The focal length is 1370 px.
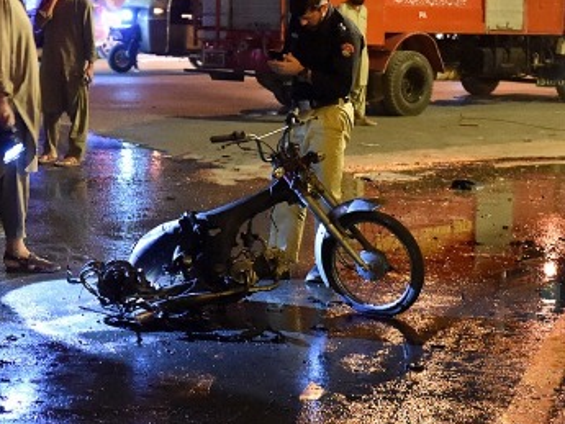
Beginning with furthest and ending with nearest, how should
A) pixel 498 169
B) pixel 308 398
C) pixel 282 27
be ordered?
pixel 282 27 > pixel 498 169 > pixel 308 398

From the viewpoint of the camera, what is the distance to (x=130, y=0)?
24162 millimetres

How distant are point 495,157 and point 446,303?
20.7ft

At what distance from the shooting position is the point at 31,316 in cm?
683

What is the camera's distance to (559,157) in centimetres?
1371

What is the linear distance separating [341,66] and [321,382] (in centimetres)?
250

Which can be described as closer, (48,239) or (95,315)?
(95,315)

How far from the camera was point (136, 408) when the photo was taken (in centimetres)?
539

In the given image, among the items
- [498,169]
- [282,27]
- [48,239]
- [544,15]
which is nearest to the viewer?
[48,239]

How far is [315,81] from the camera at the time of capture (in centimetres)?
787

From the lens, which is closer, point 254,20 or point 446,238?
point 446,238

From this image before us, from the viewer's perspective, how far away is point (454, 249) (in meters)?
8.93

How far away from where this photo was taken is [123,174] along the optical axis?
11.8 m

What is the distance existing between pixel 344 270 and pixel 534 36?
13.6 meters

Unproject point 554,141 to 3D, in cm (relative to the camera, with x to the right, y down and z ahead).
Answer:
(297, -77, 1509)

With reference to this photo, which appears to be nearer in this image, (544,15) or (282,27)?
(282,27)

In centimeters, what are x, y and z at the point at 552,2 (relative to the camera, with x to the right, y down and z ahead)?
(389, -302, 1988)

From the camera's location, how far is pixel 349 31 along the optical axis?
779 cm

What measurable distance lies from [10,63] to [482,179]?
220 inches

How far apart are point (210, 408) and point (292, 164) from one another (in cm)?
192

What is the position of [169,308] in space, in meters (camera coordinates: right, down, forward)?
(-0.55, 0.47, 6.71)

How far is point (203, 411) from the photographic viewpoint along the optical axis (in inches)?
211

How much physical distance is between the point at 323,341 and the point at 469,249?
2.63 metres
